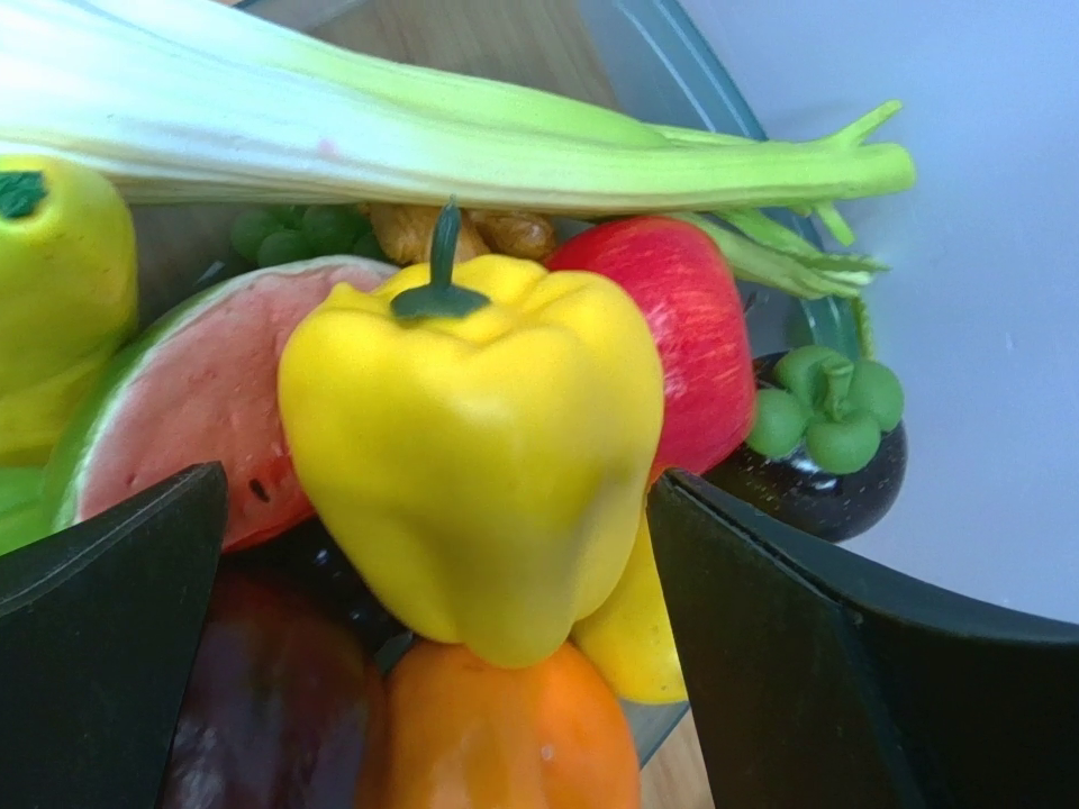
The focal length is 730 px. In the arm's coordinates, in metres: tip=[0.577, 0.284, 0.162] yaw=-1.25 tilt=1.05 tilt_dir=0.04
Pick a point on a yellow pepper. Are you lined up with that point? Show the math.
Yellow pepper: pixel (475, 423)
Going straight down, the gripper lands at: (431, 485)
Gap right in the picture ≈ -0.005 m (as if seen from straight overhead; perspective puts the point's pixel right of the landing spot)
Gap up in the picture ≈ 0.011 m
Picture right, in the arm's axes = (cos(yaw), sin(yaw)) = (cos(-1.25), sin(-1.25)) = (0.315, -0.949)
Picture up, in the arm's axes = (-sin(yaw), cos(yaw)) = (0.949, 0.315)
Move = gap right × picture right + gap up × picture up = -0.005 × (0.315, -0.949) + 0.011 × (0.949, 0.315) = (0.009, 0.008) m
Target = tip + move = (0.577, 0.284) + (0.009, 0.008) = (0.586, 0.292) m
Distance to move = √(0.009² + 0.008²) = 0.012 m
Lined up (within 0.02 m)? 0.012 < 0.02, so yes
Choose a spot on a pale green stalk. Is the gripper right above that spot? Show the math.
Pale green stalk: pixel (317, 119)
Going straight down, the gripper lands at: (431, 485)
Gap right in the picture ≈ -0.022 m
Gap up in the picture ≈ 0.080 m
Picture right, in the arm's axes = (cos(yaw), sin(yaw)) = (cos(-1.25), sin(-1.25)) = (0.315, -0.949)
Picture up, in the arm's axes = (-sin(yaw), cos(yaw)) = (0.949, 0.315)
Move = gap right × picture right + gap up × picture up = -0.022 × (0.315, -0.949) + 0.080 × (0.949, 0.315) = (0.069, 0.046) m
Target = tip + move = (0.577, 0.284) + (0.069, 0.046) = (0.646, 0.330) m
Distance to move = √(0.069² + 0.046²) = 0.083 m
Lined up (within 0.02 m)? 0.083 ≥ 0.02, so no
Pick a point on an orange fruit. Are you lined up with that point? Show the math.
Orange fruit: pixel (502, 726)
Going straight down, the gripper lands at: (431, 485)
Gap right in the picture ≈ 0.024 m
Gap up in the picture ≈ -0.057 m
Picture right, in the arm's axes = (cos(yaw), sin(yaw)) = (cos(-1.25), sin(-1.25)) = (0.315, -0.949)
Picture up, in the arm's axes = (-sin(yaw), cos(yaw)) = (0.949, 0.315)
Move = gap right × picture right + gap up × picture up = 0.024 × (0.315, -0.949) + (-0.057) × (0.949, 0.315) = (-0.047, -0.041) m
Target = tip + move = (0.577, 0.284) + (-0.047, -0.041) = (0.530, 0.243) m
Distance to move = √((-0.047)² + (-0.041)²) = 0.062 m
Lined up (within 0.02 m)? 0.062 ≥ 0.02, so no
